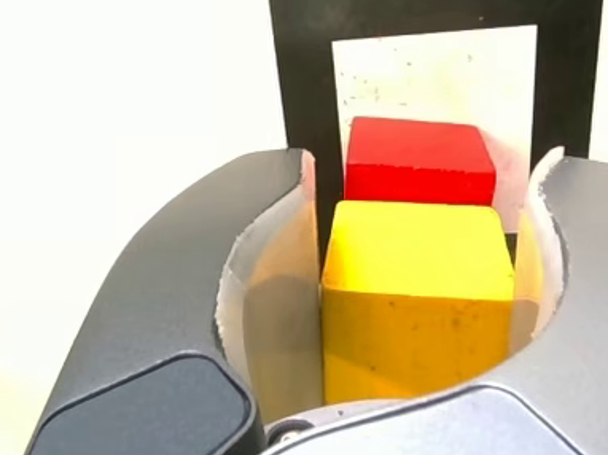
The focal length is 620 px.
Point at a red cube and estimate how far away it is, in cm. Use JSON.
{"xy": [419, 163], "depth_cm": 16.7}
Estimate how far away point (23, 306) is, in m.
0.252
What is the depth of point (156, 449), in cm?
6.4
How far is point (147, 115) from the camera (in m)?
0.209
